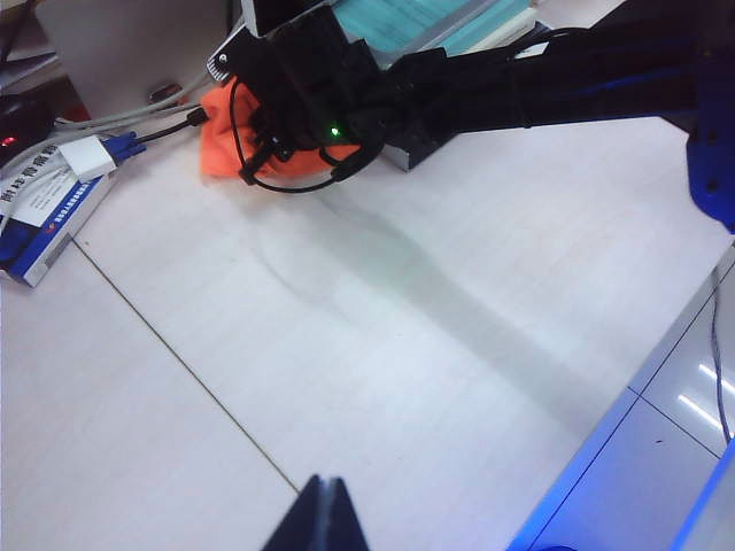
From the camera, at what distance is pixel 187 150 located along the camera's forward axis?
0.610 m

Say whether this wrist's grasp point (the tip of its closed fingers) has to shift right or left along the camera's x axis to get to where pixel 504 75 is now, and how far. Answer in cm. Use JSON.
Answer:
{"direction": "right", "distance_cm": 9.6}

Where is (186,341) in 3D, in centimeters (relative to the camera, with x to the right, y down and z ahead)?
(-17.9, 6.1, 49.0)

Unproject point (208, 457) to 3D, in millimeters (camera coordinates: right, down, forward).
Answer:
(-141, 151, 438)

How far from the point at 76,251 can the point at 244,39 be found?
0.889 feet

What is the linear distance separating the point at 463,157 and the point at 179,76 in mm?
358

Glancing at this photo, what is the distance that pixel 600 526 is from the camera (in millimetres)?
1155

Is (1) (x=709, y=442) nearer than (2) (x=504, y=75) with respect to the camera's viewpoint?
No

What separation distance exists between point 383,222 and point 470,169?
133mm

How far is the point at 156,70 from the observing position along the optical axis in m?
0.607

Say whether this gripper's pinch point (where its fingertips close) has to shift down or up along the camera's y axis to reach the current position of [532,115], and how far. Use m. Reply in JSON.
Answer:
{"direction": "up", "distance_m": 0.149}

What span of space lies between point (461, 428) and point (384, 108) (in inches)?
11.07

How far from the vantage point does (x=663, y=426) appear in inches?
50.26

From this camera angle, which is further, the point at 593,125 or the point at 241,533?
the point at 593,125

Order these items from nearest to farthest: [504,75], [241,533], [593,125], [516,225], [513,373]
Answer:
[504,75] → [241,533] → [513,373] → [516,225] → [593,125]

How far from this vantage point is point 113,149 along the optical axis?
0.559 meters

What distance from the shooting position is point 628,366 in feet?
1.644

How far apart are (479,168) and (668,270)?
0.234 meters

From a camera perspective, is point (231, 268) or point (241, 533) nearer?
point (241, 533)

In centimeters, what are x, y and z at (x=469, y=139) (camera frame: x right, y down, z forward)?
(11.3, -17.0, 64.5)

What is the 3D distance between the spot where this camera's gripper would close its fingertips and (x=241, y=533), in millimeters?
369

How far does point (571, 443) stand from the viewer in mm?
461

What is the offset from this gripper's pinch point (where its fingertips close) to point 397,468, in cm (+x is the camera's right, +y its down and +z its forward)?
(2.7, 12.5, 34.7)

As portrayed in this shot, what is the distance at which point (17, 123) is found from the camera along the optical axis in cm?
53.5

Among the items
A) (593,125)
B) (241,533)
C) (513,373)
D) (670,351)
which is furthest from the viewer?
(670,351)

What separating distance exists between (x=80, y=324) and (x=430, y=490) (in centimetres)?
35.4

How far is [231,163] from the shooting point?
55.9cm
